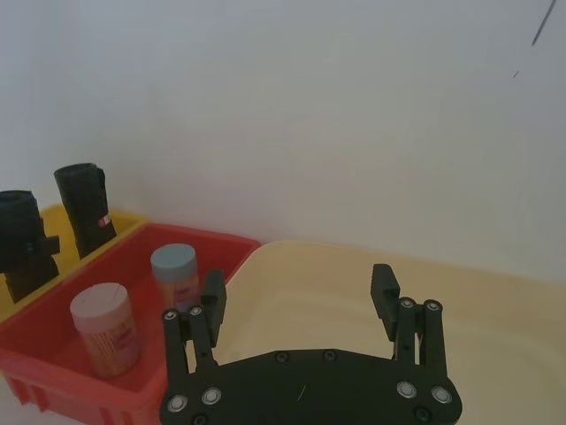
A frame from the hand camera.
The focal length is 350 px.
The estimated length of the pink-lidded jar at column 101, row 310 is 9.1 centimetres.
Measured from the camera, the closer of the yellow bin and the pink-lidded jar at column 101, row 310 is the pink-lidded jar.
